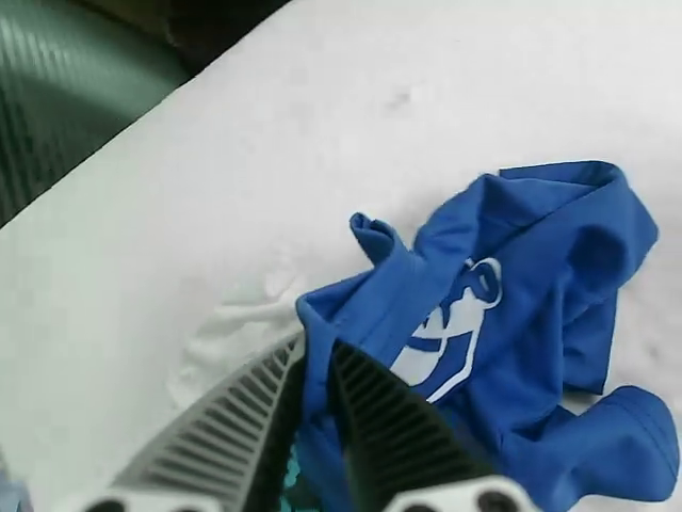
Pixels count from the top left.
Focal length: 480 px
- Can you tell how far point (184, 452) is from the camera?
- approximately 8.6 centimetres
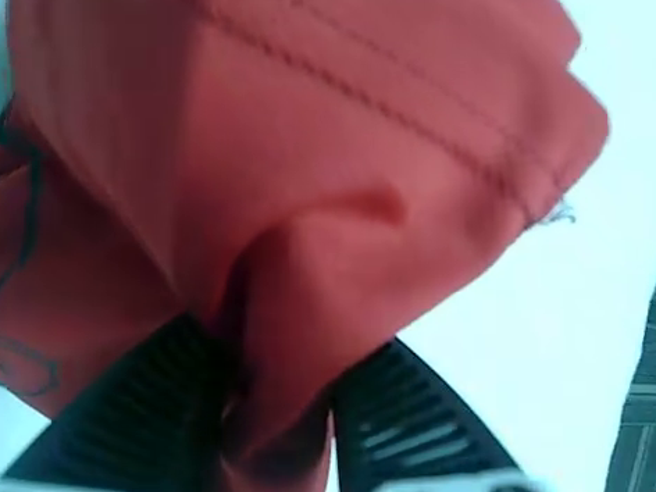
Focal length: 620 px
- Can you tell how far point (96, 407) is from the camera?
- approximately 9.5 centimetres
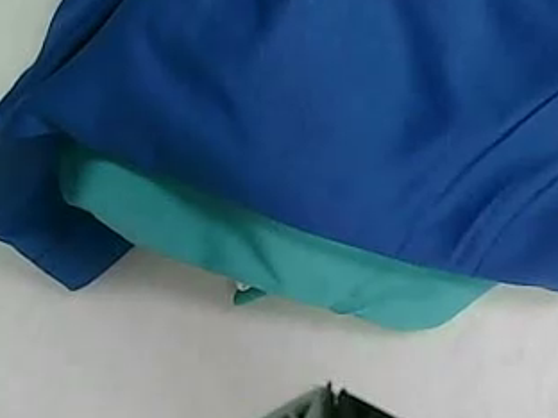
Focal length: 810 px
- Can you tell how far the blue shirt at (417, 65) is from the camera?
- approximately 26.0 centimetres
